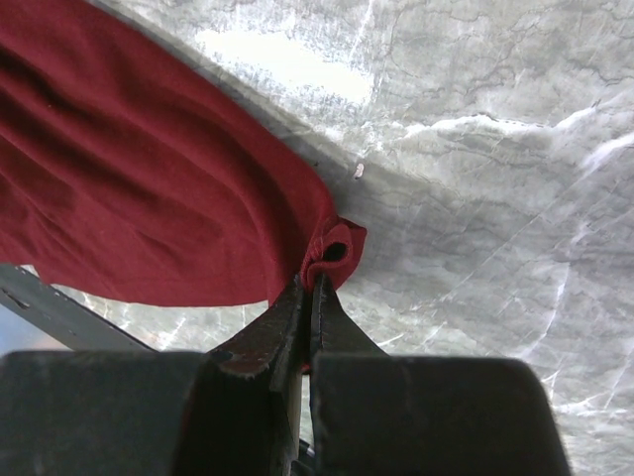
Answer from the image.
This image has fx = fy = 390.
What's the length of the vector from the spot at (50, 280) to the spot at (41, 234)?
[a] 8.1cm
[b] 14.0cm
a
The spot at (192, 297) is less than 12cm from camera, true?
[a] Yes
[b] No
b
What distance separates the spot at (562, 235) from the spot at (192, 297)?
[a] 35.8cm
[b] 23.6cm
b
What distance is the spot at (562, 405) from the camera at?
[a] 13.2cm
[b] 19.8cm
b
Which is the more faraway one, the spot at (41, 234) or the spot at (259, 106)?
[a] the spot at (259, 106)
[b] the spot at (41, 234)
b
Looking at this photo, would you say the spot at (562, 235) is nearer to the camera than the spot at (50, 280)?
[a] Yes
[b] No
a
Estimate the real-world distance between the spot at (259, 106) and the spot at (47, 158).
[a] 22.7cm
[b] 15.4cm
[c] 10.4cm
b
